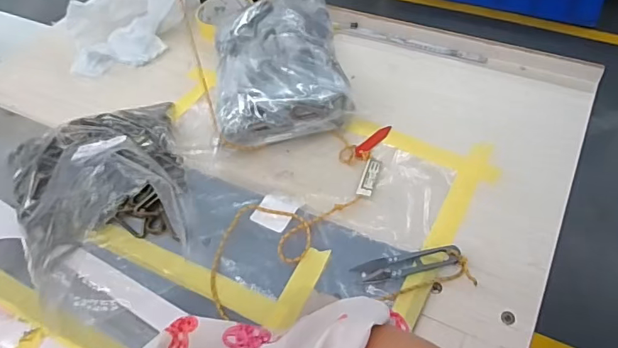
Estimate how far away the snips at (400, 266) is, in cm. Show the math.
Edge pixels: (354, 274), (461, 254)
True size ≈ 10.2 cm
Size in pixels = sqrt((461 - 354)^2 + (274 - 254)^2) = 109 px
Focal length ≈ 460 px
Distance from the camera = focal length * true size / size in pixels = 460 * 10.2 / 109 = 43.0 cm
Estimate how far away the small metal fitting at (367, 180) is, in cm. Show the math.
Edge pixels: (376, 159), (362, 197)
True size ≈ 4.5 cm
Size in pixels = sqrt((376 - 362)^2 + (197 - 159)^2) = 40 px
Distance from the camera = focal length * true size / size in pixels = 460 * 4.5 / 40 = 51.8 cm
